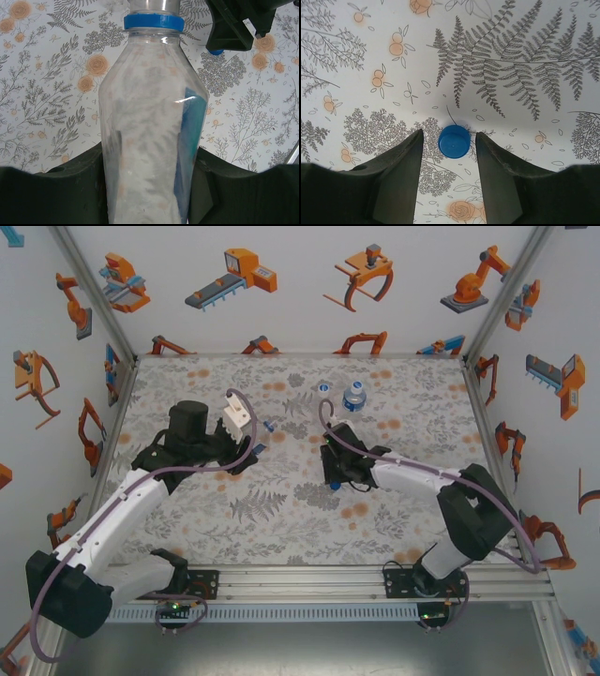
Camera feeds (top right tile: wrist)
Along the camera's viewing axis, the blue cap at x=454, y=141 is 14.1 cm out.
Taken left-right from the claw, the blue cap at x=454, y=141 is located 0.4 cm to the right.
